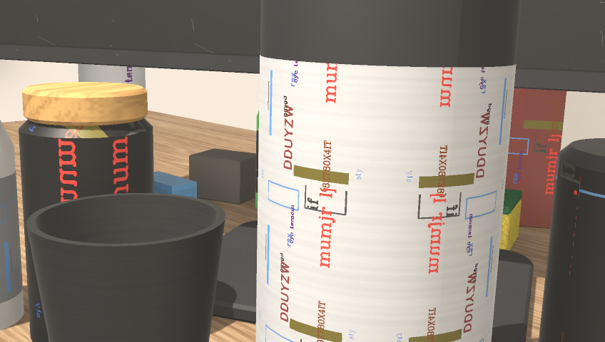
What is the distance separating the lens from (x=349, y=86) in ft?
0.69

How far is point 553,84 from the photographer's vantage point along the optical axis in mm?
395

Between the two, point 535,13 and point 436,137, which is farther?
point 535,13

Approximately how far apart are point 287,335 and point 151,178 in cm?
14.5

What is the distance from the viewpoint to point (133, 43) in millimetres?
478

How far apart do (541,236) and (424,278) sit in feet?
1.28

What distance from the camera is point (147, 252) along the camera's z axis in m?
0.24

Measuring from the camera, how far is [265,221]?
24.3 centimetres

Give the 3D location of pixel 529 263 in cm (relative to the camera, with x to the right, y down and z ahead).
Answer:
(15.3, 6.3, 48.0)

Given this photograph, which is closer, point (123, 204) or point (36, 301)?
point (123, 204)

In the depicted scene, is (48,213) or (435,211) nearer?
(435,211)

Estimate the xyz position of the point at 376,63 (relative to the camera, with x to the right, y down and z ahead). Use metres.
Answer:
(0.021, -0.031, 0.206)

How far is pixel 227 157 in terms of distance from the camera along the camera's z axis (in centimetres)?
65.2

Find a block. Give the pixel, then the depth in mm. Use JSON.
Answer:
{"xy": [224, 175], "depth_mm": 648}

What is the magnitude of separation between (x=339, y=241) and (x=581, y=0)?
241mm

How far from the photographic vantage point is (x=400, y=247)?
0.712ft

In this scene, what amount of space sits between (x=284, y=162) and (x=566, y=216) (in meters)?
0.12

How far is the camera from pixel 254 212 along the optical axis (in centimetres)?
62.2
